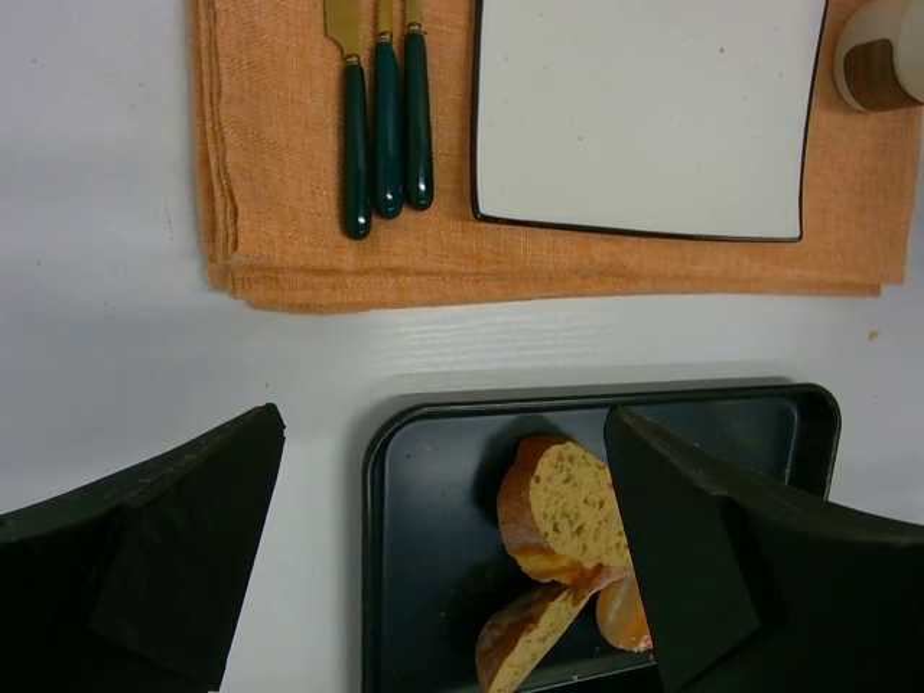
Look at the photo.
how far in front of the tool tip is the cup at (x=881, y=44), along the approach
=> 0.260 meters
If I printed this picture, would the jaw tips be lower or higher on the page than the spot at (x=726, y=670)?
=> Higher
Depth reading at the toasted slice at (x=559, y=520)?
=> 0.325 meters
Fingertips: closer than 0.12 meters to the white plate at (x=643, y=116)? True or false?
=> False
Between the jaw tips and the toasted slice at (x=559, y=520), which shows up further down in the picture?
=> The toasted slice at (x=559, y=520)
